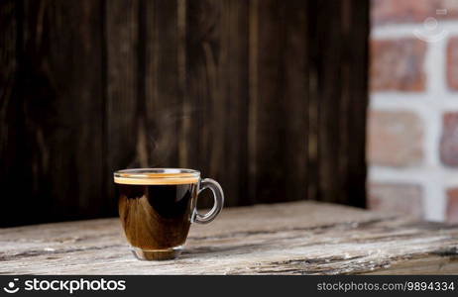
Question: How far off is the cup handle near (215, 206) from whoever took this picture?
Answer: 77.0 cm

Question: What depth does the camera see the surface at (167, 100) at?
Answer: 96.2 cm

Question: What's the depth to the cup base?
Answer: 74.2 cm

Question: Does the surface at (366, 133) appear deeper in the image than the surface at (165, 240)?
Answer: yes

